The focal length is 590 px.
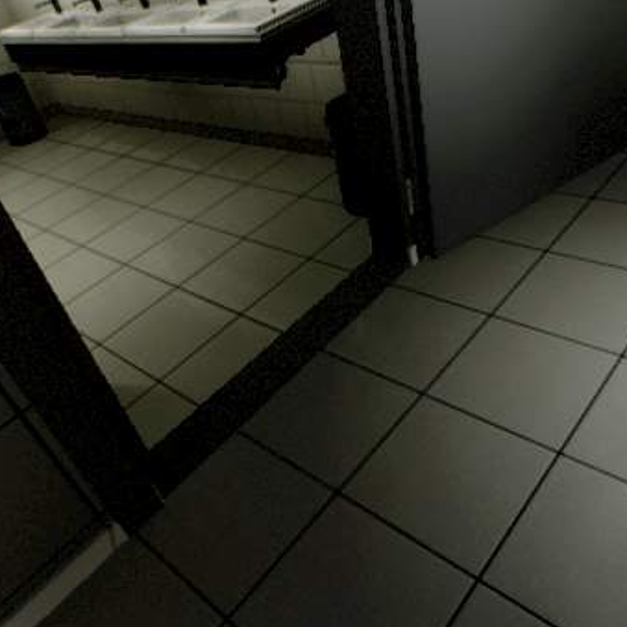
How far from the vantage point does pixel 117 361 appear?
2691 millimetres

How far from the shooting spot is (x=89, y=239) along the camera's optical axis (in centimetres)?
374

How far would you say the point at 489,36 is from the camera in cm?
235

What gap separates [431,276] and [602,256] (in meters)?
0.72

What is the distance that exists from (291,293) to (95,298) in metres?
1.12

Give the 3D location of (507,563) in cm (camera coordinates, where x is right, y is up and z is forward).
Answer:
(53, -69, 163)

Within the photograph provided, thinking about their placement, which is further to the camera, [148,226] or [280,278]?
[148,226]

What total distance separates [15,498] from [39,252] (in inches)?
98.5

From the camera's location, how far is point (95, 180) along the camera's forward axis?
14.8 feet

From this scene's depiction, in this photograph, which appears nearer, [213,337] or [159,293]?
[213,337]

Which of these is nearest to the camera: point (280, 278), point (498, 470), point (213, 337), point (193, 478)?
point (498, 470)

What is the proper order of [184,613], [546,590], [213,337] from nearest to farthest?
[546,590], [184,613], [213,337]

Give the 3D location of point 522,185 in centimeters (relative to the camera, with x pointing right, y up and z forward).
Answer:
(99, 61, 286)

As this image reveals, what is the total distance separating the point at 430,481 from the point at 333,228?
1.69 m

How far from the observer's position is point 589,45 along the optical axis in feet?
8.80

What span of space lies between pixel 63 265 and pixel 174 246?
0.72 metres

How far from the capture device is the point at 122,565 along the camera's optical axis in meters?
1.86

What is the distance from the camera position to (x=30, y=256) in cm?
144

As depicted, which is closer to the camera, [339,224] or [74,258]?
[339,224]

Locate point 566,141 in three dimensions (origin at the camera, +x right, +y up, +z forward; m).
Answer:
(1.21, 0.82, 2.89)

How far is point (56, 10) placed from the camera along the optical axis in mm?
4838

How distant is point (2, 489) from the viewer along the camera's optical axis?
1568 millimetres

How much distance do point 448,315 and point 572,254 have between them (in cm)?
65
